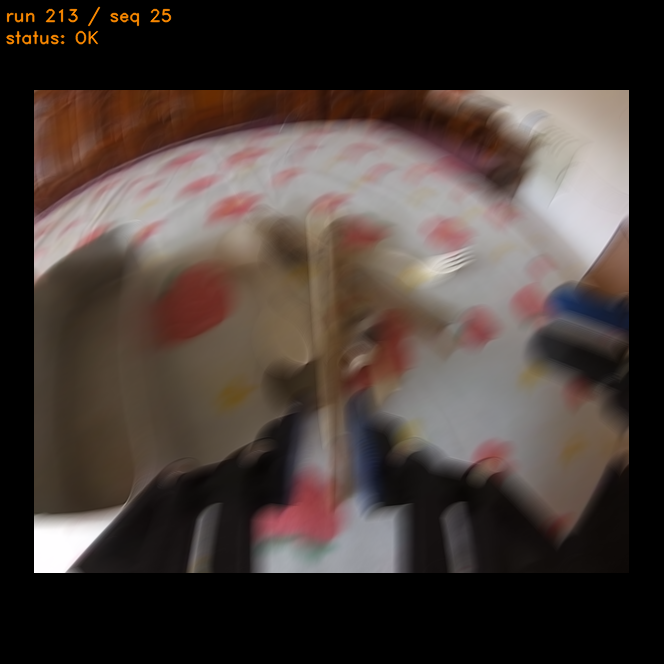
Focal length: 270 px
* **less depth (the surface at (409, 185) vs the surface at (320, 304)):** surface at (320, 304)
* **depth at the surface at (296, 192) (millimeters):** 288
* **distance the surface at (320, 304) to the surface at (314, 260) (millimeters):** 55
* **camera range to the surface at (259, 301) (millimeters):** 192
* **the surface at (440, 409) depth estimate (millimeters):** 156
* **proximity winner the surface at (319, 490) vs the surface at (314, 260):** surface at (319, 490)
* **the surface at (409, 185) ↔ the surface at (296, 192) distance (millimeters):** 165
